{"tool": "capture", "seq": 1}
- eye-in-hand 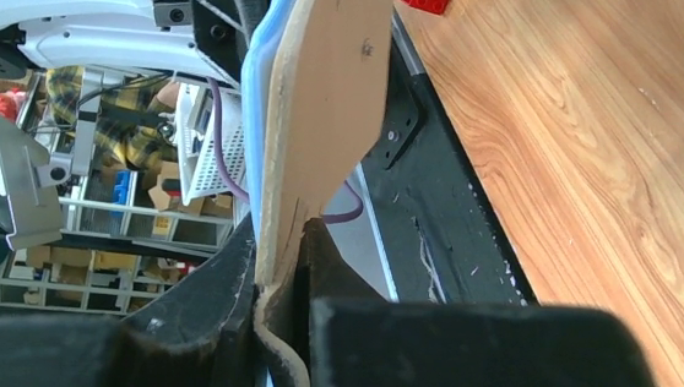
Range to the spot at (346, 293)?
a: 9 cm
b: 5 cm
a: 9 cm

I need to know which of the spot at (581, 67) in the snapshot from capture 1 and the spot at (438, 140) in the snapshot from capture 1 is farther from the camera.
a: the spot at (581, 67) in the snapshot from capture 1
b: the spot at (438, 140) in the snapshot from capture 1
b: the spot at (438, 140) in the snapshot from capture 1

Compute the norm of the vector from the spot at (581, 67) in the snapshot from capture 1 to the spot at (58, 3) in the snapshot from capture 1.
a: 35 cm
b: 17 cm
a: 35 cm

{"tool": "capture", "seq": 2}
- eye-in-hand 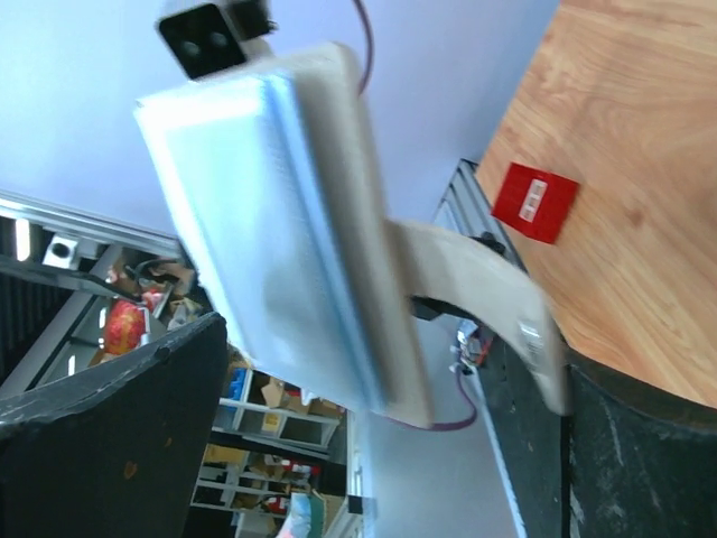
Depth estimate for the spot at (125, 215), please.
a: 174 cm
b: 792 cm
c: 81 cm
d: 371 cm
c: 81 cm

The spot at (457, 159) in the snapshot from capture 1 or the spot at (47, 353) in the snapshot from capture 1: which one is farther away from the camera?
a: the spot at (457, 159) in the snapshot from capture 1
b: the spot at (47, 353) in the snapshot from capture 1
a: the spot at (457, 159) in the snapshot from capture 1

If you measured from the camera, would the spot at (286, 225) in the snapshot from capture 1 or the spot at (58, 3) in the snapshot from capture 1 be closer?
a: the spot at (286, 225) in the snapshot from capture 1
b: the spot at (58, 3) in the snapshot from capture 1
a: the spot at (286, 225) in the snapshot from capture 1

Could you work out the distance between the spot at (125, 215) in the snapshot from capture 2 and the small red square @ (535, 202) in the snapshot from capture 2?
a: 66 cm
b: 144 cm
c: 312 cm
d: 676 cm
a: 66 cm

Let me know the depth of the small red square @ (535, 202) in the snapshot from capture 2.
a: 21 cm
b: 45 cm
b: 45 cm

